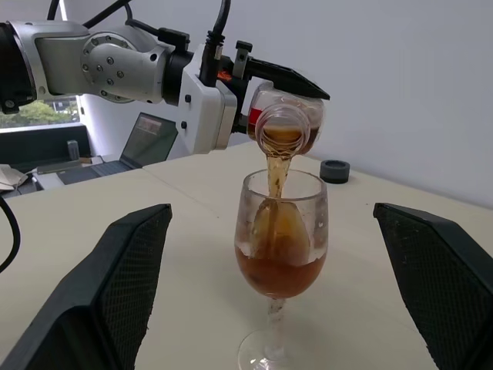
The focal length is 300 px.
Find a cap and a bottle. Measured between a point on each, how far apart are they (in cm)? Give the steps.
Cap: pixel (334, 171), depth ≈ 63.0 cm
Bottle: pixel (285, 119), depth ≈ 19.9 cm
Gap in the image plane ≈ 16.2 cm
Depth gap = 63.0 - 19.9 = 43.1 cm
Straight-line distance = sqrt(gap in the image plane^2 + depth gap^2) = sqrt(16.2^2 + 43.1^2) = 46.0 cm
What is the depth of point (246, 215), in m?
0.21
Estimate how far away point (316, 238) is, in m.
0.21
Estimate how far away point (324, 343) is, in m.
0.28
